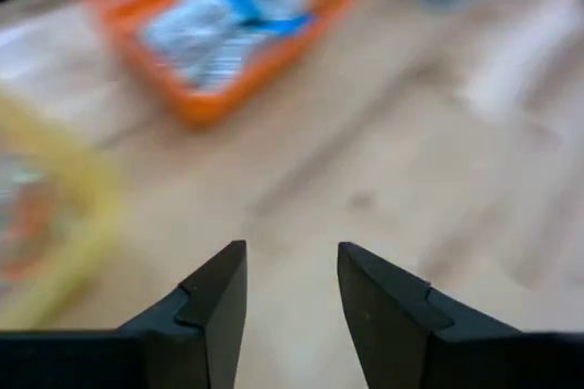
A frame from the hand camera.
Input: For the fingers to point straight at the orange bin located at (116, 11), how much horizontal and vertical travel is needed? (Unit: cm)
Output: left: 10.0 centimeters; up: 8.7 centimeters
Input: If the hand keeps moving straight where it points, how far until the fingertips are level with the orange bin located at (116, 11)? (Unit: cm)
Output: 14.6 centimeters
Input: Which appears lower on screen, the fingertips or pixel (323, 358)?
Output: pixel (323, 358)
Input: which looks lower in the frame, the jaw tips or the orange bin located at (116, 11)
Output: the jaw tips
